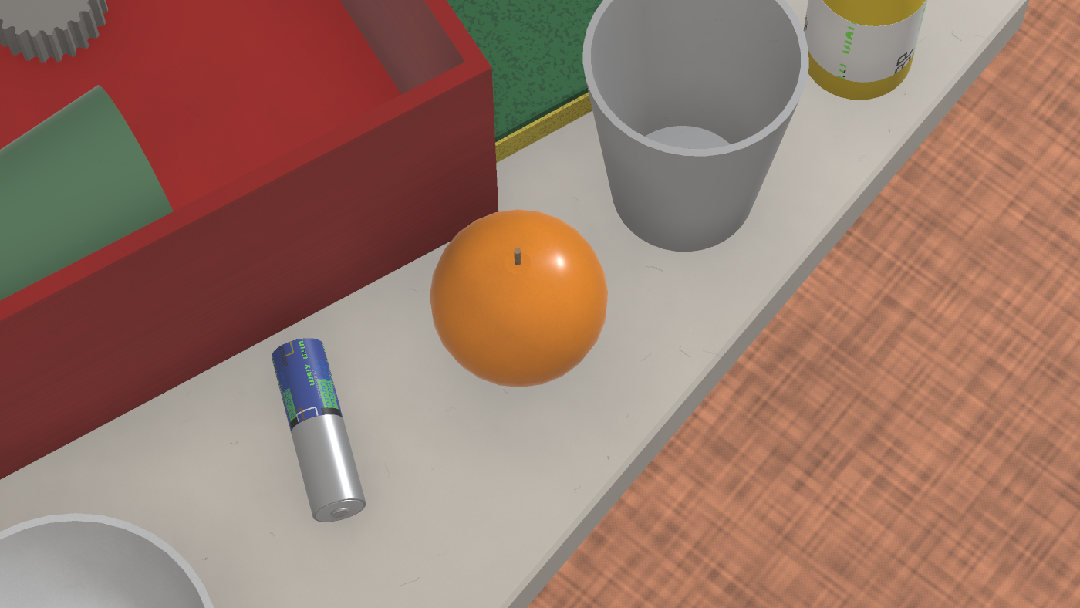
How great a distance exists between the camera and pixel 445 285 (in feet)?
3.18

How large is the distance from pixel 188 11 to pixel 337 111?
0.08 m

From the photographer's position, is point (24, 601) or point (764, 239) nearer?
point (24, 601)

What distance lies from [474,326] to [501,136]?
4.07 inches

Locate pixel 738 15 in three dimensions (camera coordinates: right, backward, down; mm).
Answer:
(77, -982, -111)

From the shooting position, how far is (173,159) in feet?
3.44

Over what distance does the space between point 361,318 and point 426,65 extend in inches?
4.17

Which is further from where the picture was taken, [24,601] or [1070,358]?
[1070,358]

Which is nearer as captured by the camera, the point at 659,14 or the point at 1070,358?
the point at 659,14

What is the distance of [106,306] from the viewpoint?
923mm

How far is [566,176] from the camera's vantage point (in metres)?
1.05

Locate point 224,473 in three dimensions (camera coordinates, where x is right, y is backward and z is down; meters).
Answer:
(-0.123, -0.993, 0.066)

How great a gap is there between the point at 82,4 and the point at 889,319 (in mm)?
818

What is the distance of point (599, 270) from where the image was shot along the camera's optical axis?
97.9 centimetres

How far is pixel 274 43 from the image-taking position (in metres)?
1.07

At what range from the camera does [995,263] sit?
175.6 centimetres

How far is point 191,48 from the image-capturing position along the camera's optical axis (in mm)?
1070
